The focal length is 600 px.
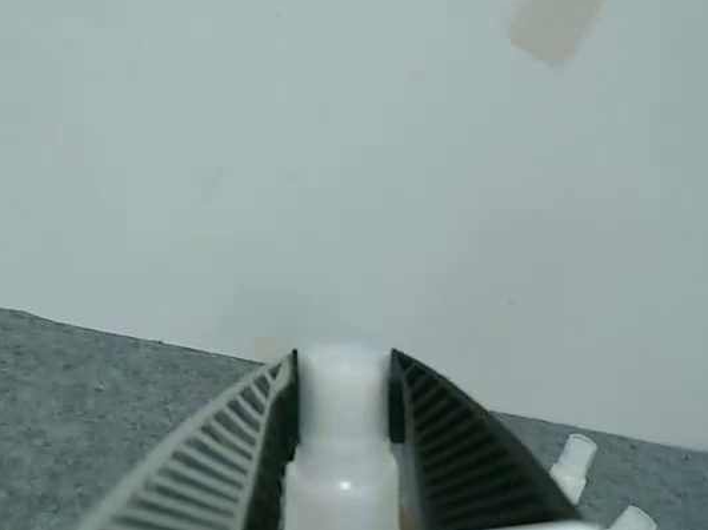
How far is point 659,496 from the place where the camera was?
0.539m

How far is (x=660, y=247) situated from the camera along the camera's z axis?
1.726ft

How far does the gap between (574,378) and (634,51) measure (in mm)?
310

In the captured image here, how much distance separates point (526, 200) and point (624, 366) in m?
0.225

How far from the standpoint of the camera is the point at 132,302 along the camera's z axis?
1.571 ft

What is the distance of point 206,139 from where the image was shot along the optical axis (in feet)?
1.432

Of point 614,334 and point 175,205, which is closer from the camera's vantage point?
point 175,205

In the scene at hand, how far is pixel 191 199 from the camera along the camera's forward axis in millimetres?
453

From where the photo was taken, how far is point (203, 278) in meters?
0.481

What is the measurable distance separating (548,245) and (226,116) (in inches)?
11.21

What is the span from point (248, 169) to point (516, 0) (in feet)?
0.730

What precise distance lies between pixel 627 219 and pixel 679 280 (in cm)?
9.2

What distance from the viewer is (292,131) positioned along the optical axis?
442 mm

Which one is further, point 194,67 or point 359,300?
point 359,300

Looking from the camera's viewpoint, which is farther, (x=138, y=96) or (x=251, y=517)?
(x=138, y=96)

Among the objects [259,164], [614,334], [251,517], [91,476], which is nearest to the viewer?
[251,517]

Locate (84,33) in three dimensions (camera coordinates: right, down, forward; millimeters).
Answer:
(-171, -147, 396)

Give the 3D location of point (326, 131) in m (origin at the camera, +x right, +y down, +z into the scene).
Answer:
(-0.020, -0.098, 0.445)

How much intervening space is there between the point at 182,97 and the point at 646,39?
335 mm

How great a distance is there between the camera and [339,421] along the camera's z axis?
0.405 ft

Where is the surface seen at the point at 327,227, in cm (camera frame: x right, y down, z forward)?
(-2.1, -3.0, 47.9)

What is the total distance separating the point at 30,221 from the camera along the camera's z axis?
0.444 m

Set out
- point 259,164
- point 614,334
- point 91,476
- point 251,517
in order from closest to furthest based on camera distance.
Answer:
point 251,517 → point 91,476 → point 259,164 → point 614,334
